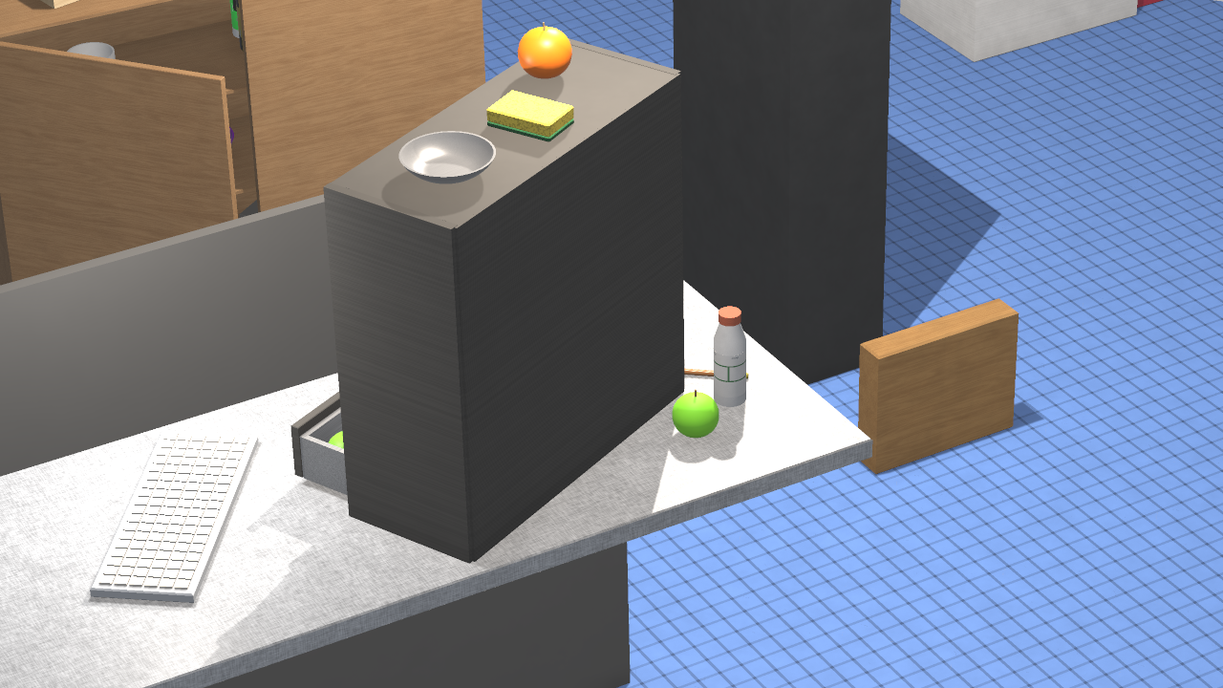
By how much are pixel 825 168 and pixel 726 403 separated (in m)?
1.492

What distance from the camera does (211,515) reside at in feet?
13.394

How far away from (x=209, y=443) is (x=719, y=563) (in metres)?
1.457

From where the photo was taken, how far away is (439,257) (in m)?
3.793

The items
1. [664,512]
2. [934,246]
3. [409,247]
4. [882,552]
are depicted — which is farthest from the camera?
[934,246]

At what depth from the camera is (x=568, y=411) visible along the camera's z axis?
4099 millimetres

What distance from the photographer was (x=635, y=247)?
4120mm

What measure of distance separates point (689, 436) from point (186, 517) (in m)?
0.661

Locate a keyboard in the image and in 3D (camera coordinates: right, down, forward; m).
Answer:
(175,517), at (-0.551, 0.219, 4.081)

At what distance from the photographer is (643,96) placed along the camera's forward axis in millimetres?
4037

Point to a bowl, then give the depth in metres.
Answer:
(447, 156), 3.905 metres

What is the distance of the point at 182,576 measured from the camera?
3.971m

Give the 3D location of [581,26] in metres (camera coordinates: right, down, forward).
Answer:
(-0.068, -0.713, 7.247)

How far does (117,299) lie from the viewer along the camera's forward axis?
437.4 cm

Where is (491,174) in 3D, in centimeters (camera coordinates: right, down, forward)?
(-14.4, -20.3, 387.3)

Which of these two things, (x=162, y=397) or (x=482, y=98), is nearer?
(x=482, y=98)

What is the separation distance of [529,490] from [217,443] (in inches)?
17.43

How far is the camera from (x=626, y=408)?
13.845ft
